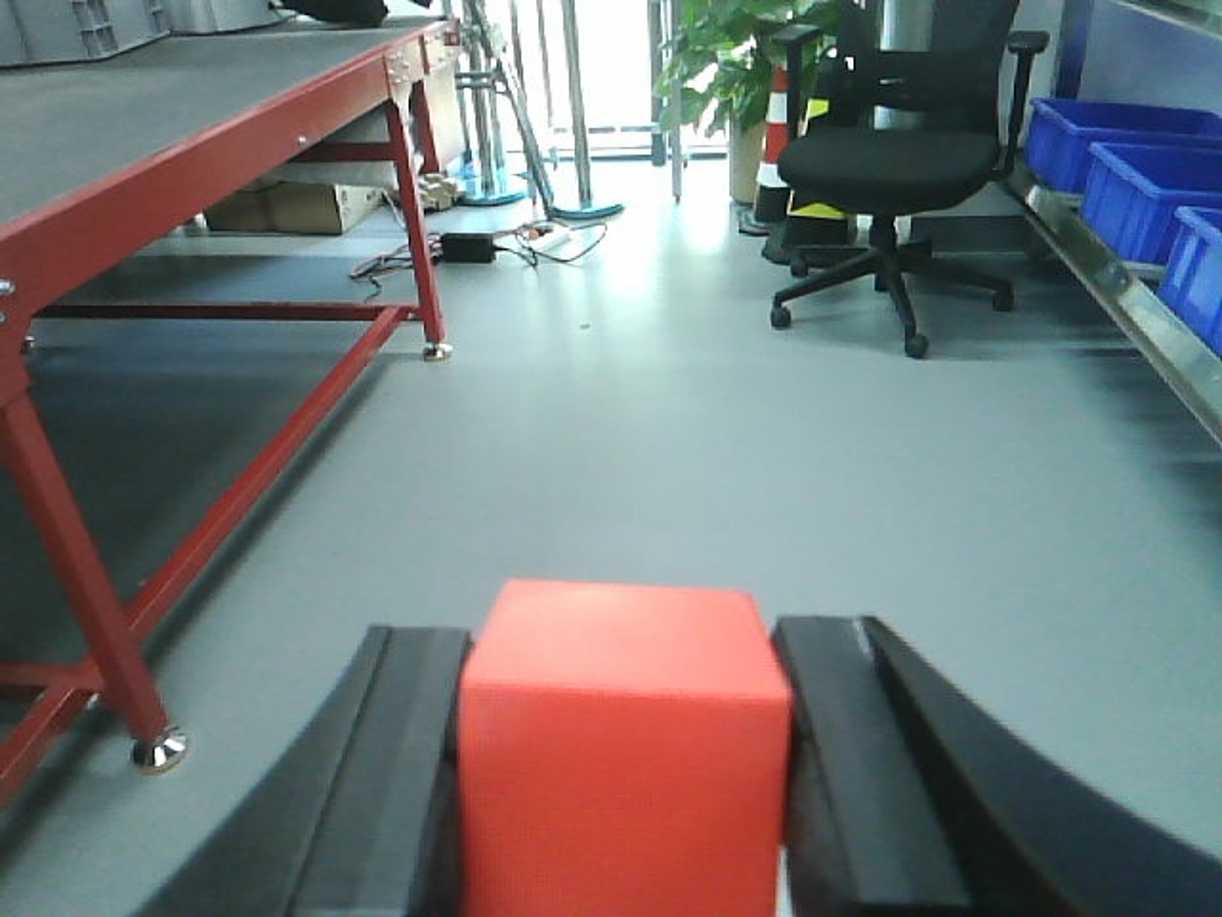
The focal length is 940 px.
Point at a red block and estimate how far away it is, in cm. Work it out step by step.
Position in the image: (625, 707)
Edges: (459, 748), (787, 748)
Size in pixels = 787 − 459 = 328 px
Physical size ≈ 3.1 cm
Depth = focal length × physical size ÷ size in pixels = 940 × 3.1 ÷ 328 = 8.9 cm
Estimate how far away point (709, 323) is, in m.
2.591
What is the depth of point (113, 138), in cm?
152.6
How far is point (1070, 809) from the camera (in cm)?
7.3
